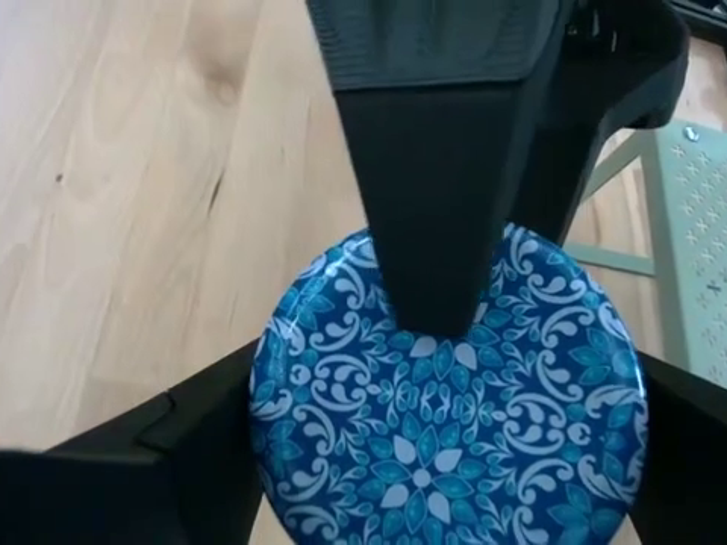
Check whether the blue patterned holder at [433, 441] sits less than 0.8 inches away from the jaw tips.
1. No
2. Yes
1
